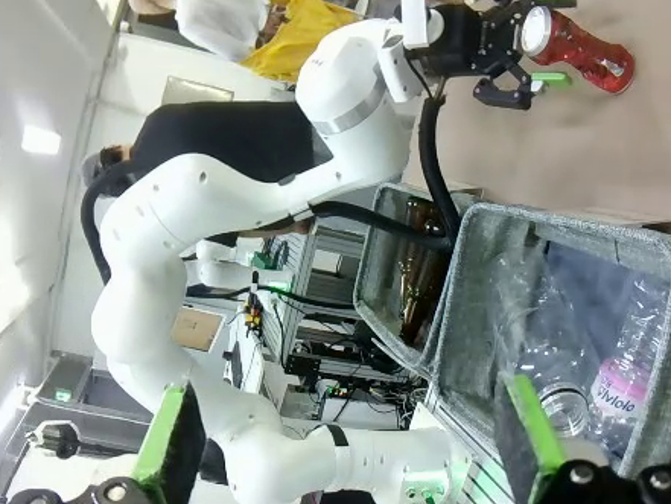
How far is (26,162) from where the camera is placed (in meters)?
3.754

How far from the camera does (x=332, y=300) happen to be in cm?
246.3

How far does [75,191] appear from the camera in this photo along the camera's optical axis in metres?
5.419

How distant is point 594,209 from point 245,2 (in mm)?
2191

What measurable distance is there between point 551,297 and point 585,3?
358 mm

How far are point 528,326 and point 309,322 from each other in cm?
209.4

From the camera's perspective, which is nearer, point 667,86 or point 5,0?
point 667,86

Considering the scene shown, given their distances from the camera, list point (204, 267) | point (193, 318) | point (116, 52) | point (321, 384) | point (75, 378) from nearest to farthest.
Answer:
1. point (204, 267)
2. point (321, 384)
3. point (193, 318)
4. point (75, 378)
5. point (116, 52)

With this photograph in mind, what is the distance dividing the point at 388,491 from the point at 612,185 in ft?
2.132

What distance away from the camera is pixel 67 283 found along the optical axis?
5605 millimetres

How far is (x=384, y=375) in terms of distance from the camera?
2528 millimetres

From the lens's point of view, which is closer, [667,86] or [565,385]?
[667,86]

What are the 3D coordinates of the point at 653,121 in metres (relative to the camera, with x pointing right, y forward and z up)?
(0.306, 0.458, 0.125)

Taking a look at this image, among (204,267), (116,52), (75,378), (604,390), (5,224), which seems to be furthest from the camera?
(116,52)

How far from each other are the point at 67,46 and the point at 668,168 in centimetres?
483.2

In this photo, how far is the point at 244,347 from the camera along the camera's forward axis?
108.88 inches

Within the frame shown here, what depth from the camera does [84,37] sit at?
4.576 m

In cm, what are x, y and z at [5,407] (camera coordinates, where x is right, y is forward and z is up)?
(-279.4, 395.7, -132.0)

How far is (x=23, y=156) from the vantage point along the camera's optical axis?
12.001 feet

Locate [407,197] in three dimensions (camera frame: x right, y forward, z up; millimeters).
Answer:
(115, 875, 88)

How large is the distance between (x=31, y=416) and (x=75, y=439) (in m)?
2.870

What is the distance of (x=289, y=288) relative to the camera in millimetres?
2307

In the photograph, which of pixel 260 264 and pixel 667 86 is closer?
pixel 667 86
